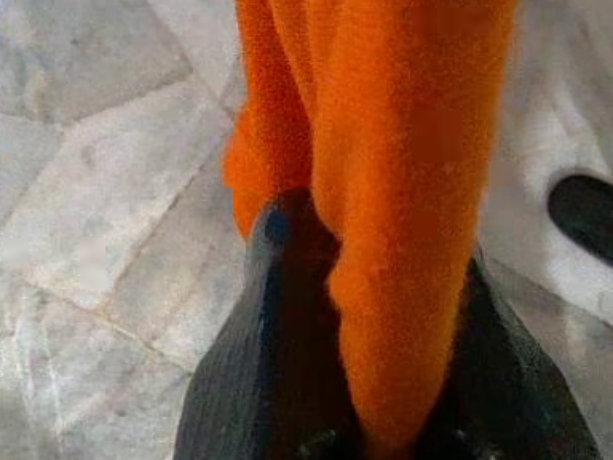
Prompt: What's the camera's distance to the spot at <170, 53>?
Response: About 702 millimetres.

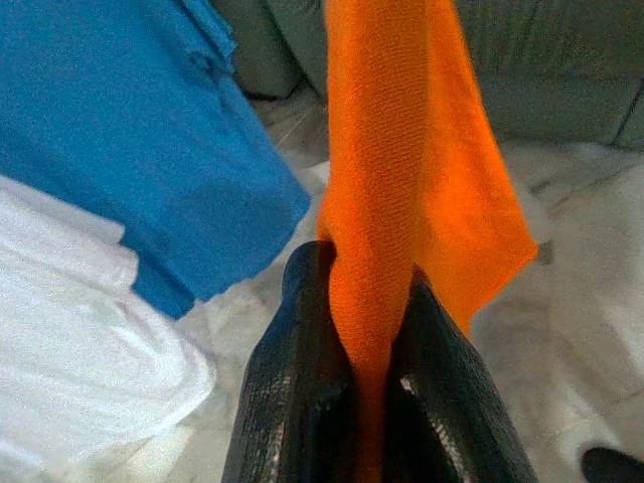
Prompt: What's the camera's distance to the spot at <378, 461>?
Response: About 65 millimetres.

